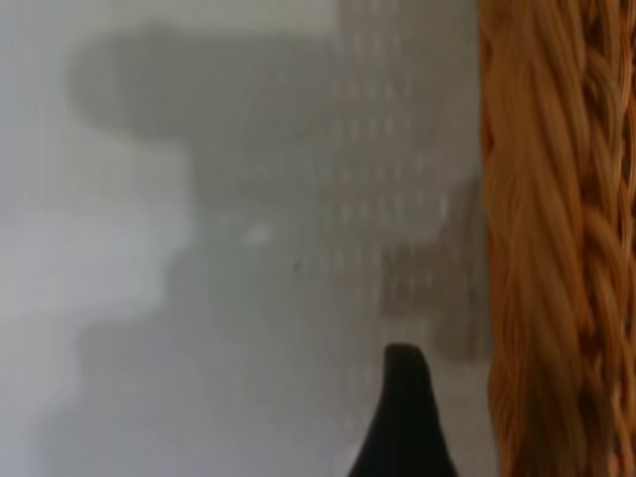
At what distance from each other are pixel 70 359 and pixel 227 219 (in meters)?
0.062

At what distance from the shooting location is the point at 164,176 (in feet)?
0.580

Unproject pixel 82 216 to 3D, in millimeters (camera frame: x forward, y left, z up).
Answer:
(175, 69, 8)

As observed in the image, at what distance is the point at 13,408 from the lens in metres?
0.179

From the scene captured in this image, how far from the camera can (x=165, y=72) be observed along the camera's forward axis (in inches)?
6.81

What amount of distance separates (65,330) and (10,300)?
0.017 m

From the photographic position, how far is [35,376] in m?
0.179

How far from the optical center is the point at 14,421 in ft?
0.589

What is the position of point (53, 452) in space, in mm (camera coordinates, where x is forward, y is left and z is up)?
(183, 81, -62)

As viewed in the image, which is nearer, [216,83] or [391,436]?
[391,436]

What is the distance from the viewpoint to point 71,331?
0.179m

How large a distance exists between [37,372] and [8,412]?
0.015 m

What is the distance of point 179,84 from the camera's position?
174 millimetres

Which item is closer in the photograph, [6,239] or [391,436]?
[391,436]

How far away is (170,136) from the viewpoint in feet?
0.576

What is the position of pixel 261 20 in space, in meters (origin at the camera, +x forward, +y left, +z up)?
(0.175, 0.018, 0.064)

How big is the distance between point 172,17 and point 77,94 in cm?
3.4

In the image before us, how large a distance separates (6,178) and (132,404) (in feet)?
0.245

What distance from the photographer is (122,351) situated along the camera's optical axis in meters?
0.182
